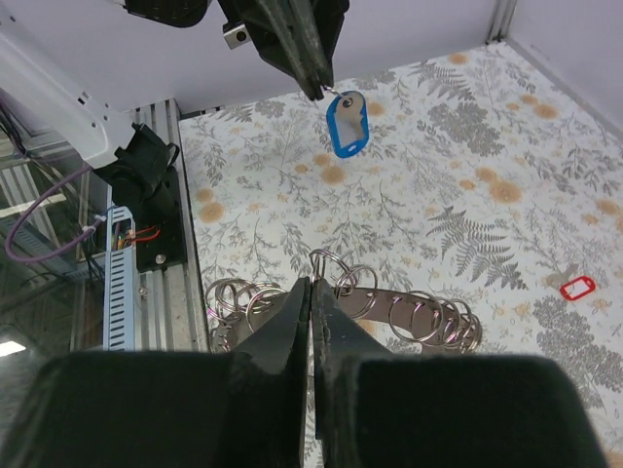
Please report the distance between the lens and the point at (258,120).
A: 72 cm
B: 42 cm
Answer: A: 72 cm
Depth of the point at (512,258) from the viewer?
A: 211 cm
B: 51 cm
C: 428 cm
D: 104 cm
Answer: B: 51 cm
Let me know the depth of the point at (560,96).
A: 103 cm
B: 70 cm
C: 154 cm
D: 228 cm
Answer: B: 70 cm
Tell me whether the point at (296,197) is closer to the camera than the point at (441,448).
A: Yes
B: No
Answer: B: No
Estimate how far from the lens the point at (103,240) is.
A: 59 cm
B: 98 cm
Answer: A: 59 cm
